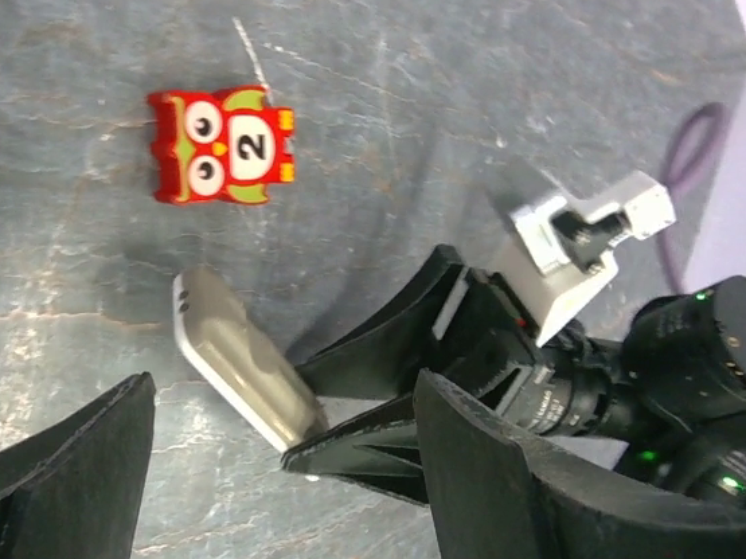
To grasp the small red owl gadget, the gripper must open about 2 inches.
The scene depth at the small red owl gadget is 10 inches.
From one end to the other, the small red owl gadget is roughly 3 inches.
